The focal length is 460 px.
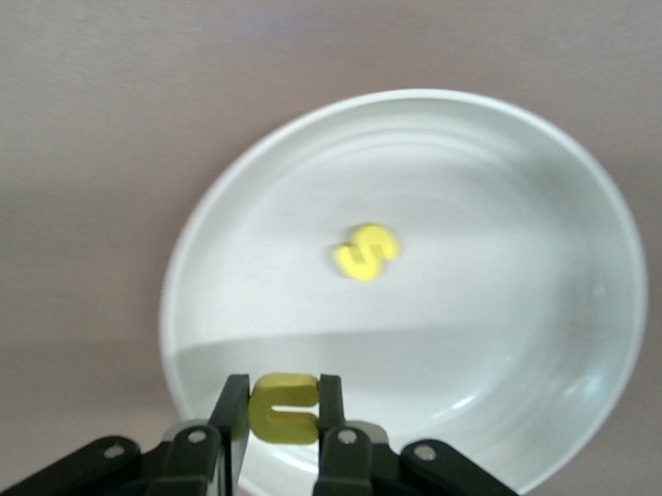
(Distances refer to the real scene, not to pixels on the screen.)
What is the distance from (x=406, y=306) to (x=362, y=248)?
3.6cm

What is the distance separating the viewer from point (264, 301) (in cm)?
20.1

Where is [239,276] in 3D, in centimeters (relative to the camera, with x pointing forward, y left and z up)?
(19.6, 3.9, -1.2)

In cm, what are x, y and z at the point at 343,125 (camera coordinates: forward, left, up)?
(17.2, -0.5, 4.6)

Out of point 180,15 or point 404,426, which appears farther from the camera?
point 404,426

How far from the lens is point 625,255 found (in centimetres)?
18.6

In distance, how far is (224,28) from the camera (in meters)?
0.176

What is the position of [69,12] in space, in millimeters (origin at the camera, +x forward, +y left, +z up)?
(171, 102, 92)

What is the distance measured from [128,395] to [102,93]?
5.49 inches

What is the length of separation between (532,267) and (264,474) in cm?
15.4

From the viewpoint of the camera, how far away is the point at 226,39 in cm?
17.7

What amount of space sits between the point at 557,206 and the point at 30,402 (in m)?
0.257

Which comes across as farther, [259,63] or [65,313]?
[65,313]

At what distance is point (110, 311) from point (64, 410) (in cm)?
6.0

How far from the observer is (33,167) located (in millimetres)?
187

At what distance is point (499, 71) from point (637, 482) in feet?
0.733

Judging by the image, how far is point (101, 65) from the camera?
17.7 centimetres

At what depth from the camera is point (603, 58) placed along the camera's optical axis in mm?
187

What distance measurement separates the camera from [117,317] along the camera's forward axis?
0.680 feet

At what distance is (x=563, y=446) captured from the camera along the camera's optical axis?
0.213m

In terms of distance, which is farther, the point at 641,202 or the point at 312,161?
the point at 641,202
